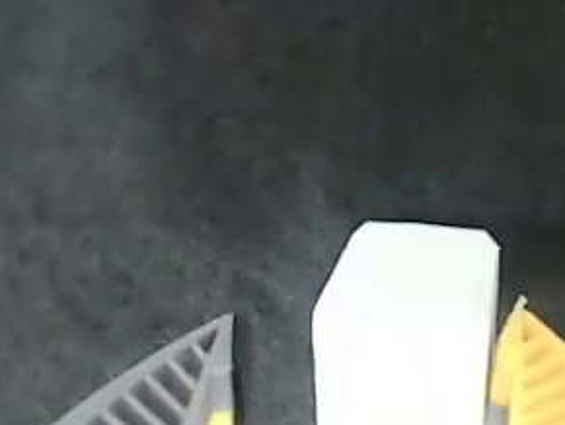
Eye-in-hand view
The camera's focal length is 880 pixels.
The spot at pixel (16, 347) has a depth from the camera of 0.147 m.
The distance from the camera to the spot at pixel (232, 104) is 0.131 m.
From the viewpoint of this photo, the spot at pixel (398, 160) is 0.131 m away.
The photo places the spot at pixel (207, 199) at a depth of 0.136 m.
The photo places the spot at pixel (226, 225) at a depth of 0.137 m.
